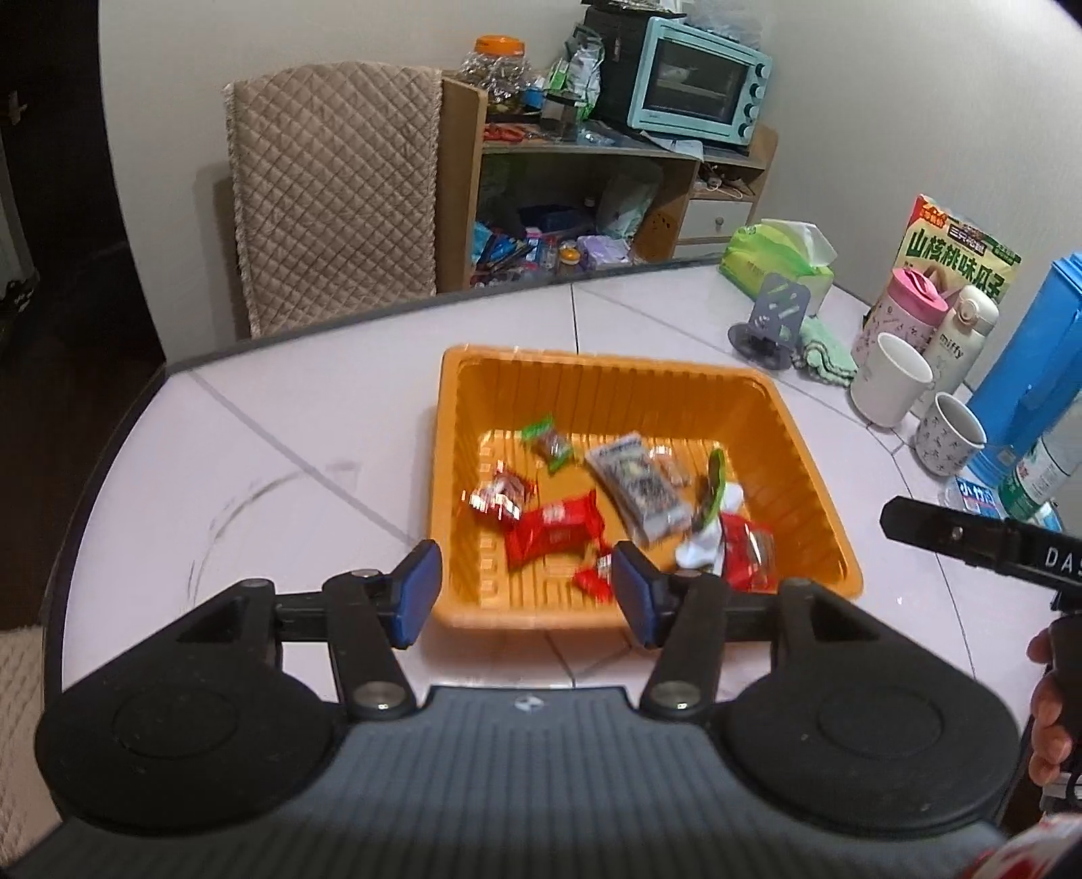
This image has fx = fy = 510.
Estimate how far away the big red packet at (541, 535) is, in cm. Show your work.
Actual size ~ 6.7 cm
Edges: (505, 547), (602, 517)
Apparent size = sqrt((602 - 505)**2 + (547 - 517)**2) = 102 px
Depth = focal length * actual size / apparent size = 510 * 6.7 / 102 = 33.5 cm
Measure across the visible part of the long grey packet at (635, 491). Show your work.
Actual size ~ 4.4 cm
Edges: (615, 504), (664, 474)
Apparent size = sqrt((664 - 615)**2 + (504 - 474)**2) = 57 px
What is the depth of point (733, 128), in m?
1.137
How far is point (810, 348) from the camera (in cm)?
52.2
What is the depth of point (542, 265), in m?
1.165
